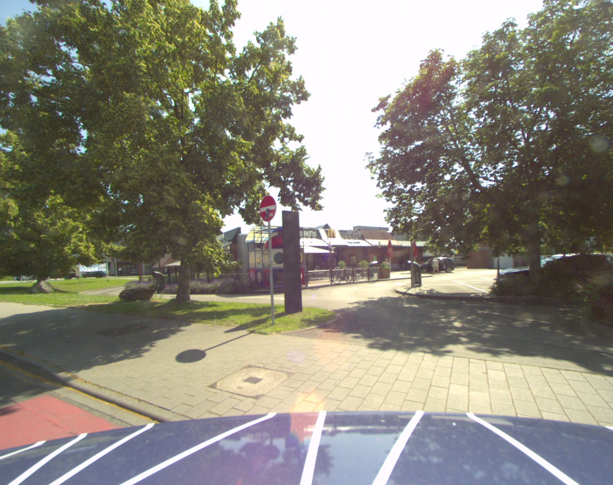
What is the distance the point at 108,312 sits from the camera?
30.8 ft

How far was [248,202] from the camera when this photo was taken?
11.7 m

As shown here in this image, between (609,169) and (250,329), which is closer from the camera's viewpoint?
(250,329)

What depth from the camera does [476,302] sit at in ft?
35.9

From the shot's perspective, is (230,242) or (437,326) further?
(230,242)

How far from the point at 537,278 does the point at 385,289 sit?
7385mm

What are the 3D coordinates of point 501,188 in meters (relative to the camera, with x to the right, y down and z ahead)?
(7.98, -2.16, 11.43)

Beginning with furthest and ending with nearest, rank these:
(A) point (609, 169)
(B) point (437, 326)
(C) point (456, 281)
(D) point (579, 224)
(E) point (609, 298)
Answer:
(C) point (456, 281) > (D) point (579, 224) > (A) point (609, 169) > (B) point (437, 326) > (E) point (609, 298)

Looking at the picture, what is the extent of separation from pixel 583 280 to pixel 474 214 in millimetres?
4685

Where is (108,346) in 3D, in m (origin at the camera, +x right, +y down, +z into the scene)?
(-3.83, 2.04, 5.70)

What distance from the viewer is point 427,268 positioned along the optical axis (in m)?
30.8

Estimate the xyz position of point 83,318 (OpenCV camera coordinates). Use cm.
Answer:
(-659, 230, 880)

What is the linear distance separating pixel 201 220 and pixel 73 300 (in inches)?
478

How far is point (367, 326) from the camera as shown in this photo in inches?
275

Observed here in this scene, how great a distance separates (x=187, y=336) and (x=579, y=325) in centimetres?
826

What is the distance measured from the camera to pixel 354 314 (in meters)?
8.78

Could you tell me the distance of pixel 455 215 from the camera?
39.4ft

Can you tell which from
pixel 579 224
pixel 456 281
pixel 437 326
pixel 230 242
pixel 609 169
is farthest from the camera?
pixel 230 242

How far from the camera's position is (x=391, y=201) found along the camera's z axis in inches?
493

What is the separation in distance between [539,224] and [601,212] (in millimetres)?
3007

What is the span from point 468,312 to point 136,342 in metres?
9.05

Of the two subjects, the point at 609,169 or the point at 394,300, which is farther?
the point at 394,300

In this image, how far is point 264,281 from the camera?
1849 cm
